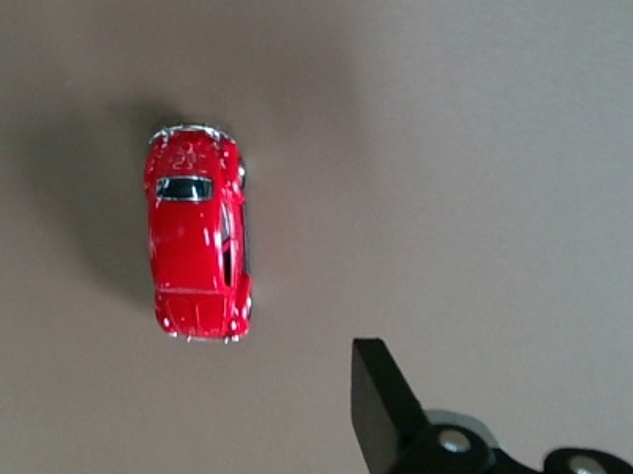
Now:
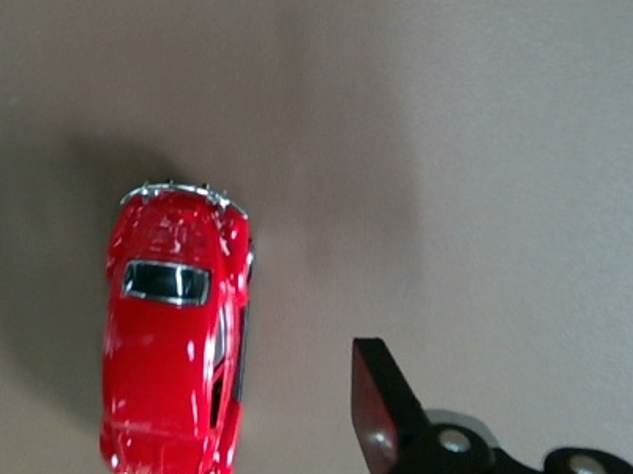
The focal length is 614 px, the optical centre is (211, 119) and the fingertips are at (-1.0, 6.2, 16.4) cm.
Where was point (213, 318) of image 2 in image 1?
[218, 209]
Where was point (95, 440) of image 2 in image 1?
[152, 315]
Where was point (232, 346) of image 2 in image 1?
[235, 230]
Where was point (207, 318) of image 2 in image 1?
[214, 209]
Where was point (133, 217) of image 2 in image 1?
[158, 151]
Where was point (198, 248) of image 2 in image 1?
[204, 165]
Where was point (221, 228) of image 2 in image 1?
[218, 151]
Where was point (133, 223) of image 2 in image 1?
[158, 155]
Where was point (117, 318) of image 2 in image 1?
[155, 222]
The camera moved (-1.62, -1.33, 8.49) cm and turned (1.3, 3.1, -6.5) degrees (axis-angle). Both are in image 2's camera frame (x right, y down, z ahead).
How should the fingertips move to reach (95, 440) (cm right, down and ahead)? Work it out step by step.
Match in image 1: (152, 315)
Lens distortion: small
Corrected for the turn = (152, 315) rotated by (-1.3, -3.1, 6.5) degrees = (95, 322)
Disparity in y = 322 - 440 = -118 px
Pixels from centre = 322 - 119 = 203 px
Depth = (focal length * move down - pixels from centre * move ahead) / disparity = (614 * (-1.33) - 203 * 8.49) / (-118) = (-816.62 - 1723.47) / (-118) = -2540.09 / (-118) = 21.5 cm
Right of the camera = (x - centre x) * depth / focal length = (95 - 211) * 21.5 / 614 = -4.1 cm
Down from the camera = (y - centre y) * depth / focal length = (440 - 119) * 21.5 / 614 = 11.2 cm
Offset = (right, down, depth) - fingertips = (-4.1, 11.2, 21.5) - (-1.0, 6.2, 16.4) = (-3.1, 5.0, 5.1) cm
Would the fingertips close on that exact spot? no
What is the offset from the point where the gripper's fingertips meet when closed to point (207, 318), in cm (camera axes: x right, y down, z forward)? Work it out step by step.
Match in image 1: (214, 209)
Lens distortion: small
Corrected for the turn = (214, 209) rotated by (-1.3, -3.1, 6.5) degrees = (170, 221)
Disparity in y = 221 - 318 = -97 px
Pixels from centre = 221 - 119 = 102 px
Depth = (focal length * move down - pixels from centre * move ahead) / disparity = (614 * (-1.33) - 102 * 8.49) / (-97) = (-816.62 - 865.98) / (-97) = -1682.6 / (-97) = 17.3 cm
Right of the camera = (x - centre x) * depth / focal length = (207 - 211) * 17.3 / 614 = -0.1 cm
Down from the camera = (y - centre y) * depth / focal length = (318 - 119) * 17.3 / 614 = 5.6 cm
Offset = (right, down, depth) - fingertips = (-0.1, 5.6, 17.3) - (-1.0, 6.2, 16.4) = (0.9, -0.6, 0.9) cm
Would the fingertips close on that exact spot? maybe
